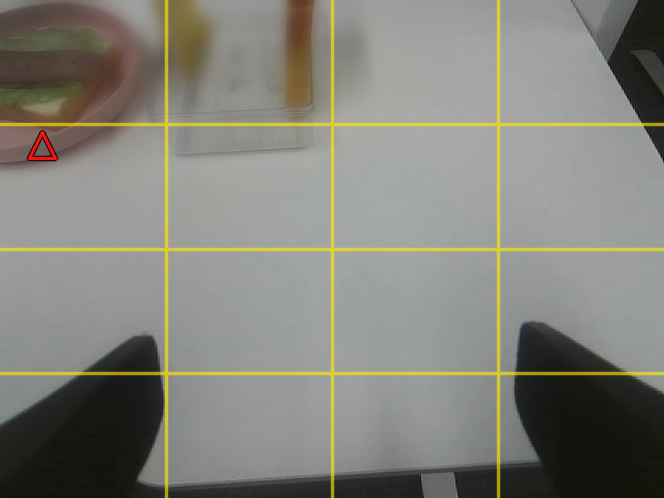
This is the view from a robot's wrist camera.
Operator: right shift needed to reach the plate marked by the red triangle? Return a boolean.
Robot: false
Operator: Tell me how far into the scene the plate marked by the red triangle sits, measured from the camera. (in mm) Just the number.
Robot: 425
